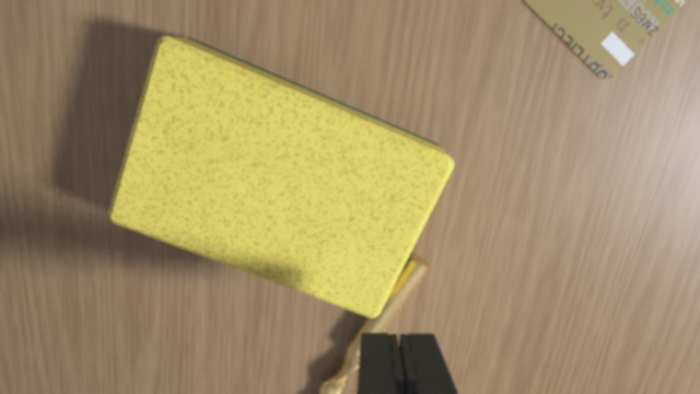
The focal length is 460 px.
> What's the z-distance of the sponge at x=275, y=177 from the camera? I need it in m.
about 0.150 m
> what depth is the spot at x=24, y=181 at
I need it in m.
about 0.176 m
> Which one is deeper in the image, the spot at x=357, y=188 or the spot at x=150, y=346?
the spot at x=150, y=346
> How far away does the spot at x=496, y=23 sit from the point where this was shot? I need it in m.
about 0.160 m
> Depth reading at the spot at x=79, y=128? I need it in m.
about 0.170 m
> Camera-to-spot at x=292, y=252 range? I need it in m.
about 0.158 m
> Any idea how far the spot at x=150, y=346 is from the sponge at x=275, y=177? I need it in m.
about 0.105 m
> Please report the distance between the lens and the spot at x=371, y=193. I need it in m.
about 0.152 m
